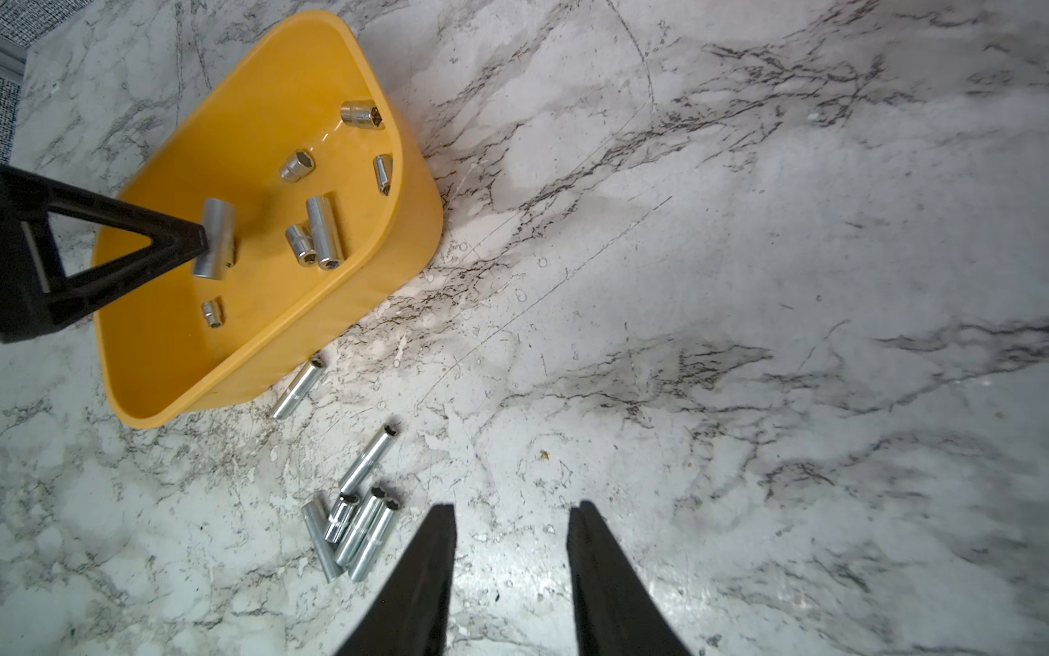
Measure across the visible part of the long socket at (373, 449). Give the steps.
Physical size ≈ 5.0 cm
Edge pixels: (342, 493), (391, 425)
Size in pixels = √((391 − 342)² + (493 − 425)²) = 84 px
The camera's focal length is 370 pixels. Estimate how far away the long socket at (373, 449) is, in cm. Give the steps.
Distance from the camera = focal length × physical size ÷ size in pixels = 370 × 5.0 ÷ 84 = 22.0 cm
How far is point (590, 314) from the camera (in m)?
0.20
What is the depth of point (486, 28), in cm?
25.1
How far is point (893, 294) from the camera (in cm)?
16.1
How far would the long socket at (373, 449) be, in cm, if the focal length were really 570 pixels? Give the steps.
Distance from the camera = focal length × physical size ÷ size in pixels = 570 × 5.0 ÷ 84 = 33.9 cm
